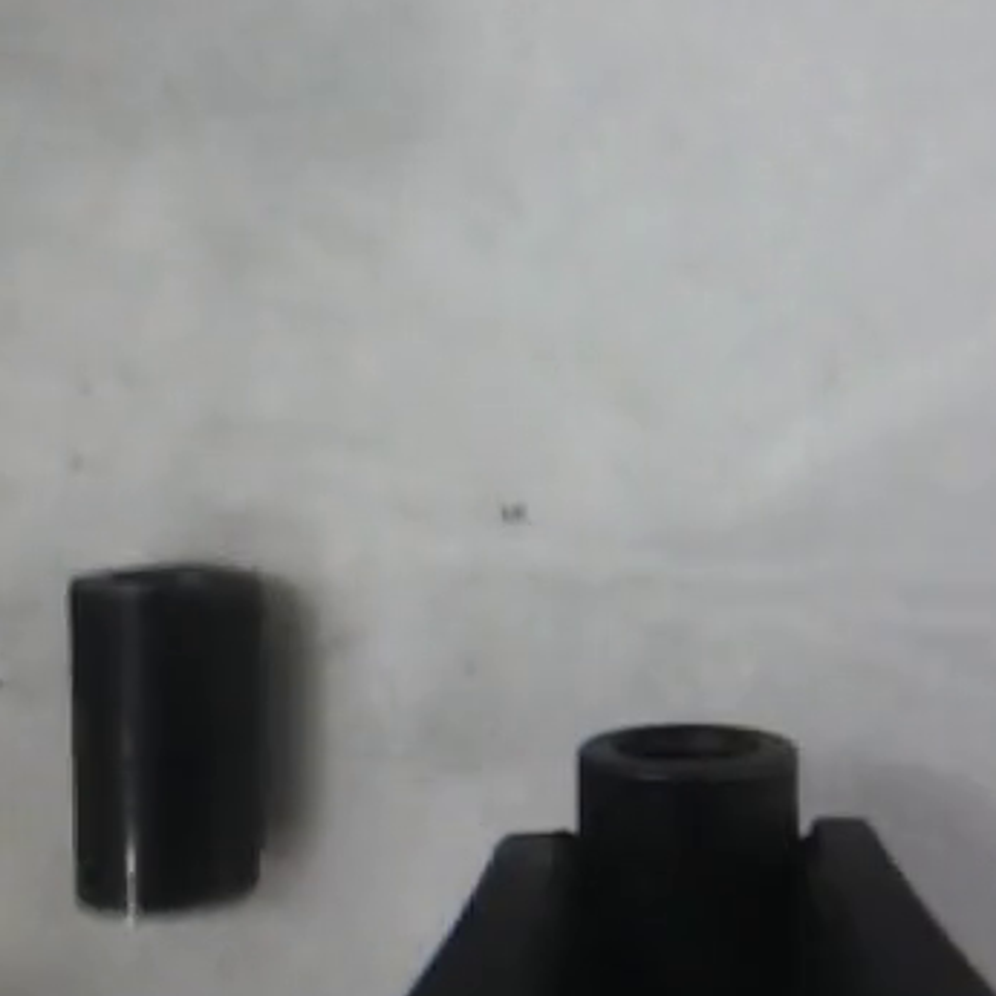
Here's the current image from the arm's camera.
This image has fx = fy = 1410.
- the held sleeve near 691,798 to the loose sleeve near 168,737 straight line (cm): 9
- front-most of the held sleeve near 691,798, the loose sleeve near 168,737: held sleeve
